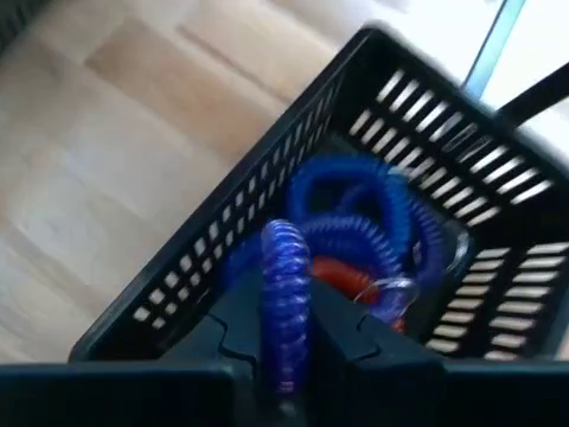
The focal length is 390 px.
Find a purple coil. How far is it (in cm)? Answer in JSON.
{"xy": [277, 362], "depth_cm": 7.3}
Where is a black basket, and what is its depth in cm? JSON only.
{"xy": [381, 102], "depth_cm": 16.1}
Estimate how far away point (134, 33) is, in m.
0.193
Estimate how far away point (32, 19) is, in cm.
18.5
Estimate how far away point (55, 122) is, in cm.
17.5
